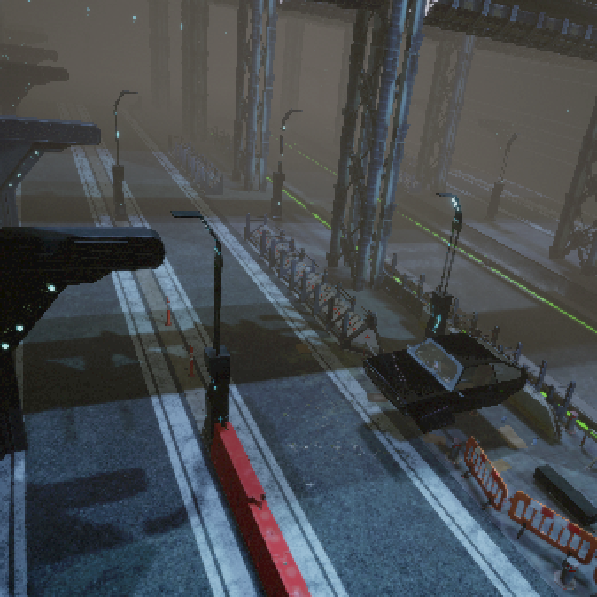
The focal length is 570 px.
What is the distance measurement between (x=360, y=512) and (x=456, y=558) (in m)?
2.26

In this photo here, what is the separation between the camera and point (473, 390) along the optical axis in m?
13.6

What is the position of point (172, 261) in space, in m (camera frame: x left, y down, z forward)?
(4.89, -1.40, 24.58)

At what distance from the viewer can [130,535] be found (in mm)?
11314

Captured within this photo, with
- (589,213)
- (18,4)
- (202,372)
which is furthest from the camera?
(18,4)

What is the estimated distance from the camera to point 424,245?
33.9 meters

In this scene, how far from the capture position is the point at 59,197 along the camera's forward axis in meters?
30.9

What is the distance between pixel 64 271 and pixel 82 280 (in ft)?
1.53

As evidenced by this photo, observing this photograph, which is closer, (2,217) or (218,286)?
(218,286)

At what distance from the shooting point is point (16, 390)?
42.1 feet

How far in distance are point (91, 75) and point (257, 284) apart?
68.4m

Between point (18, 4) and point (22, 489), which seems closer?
point (22, 489)

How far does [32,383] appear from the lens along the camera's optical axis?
1586cm

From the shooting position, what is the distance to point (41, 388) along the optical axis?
1567 centimetres

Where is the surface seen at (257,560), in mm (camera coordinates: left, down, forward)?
(703, 4955, 10574)

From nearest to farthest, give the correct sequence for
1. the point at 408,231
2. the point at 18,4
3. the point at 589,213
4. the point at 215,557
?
the point at 215,557, the point at 408,231, the point at 589,213, the point at 18,4

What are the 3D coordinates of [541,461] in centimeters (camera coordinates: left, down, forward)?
(-649, 436, 1398)

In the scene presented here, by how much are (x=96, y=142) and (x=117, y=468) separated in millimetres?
13868

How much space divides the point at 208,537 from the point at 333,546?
2488 mm

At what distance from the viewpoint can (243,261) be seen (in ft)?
83.3

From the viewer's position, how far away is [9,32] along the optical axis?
62.0m

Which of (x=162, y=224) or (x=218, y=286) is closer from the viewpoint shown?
(x=218, y=286)

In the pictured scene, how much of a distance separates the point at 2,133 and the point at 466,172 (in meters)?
40.6
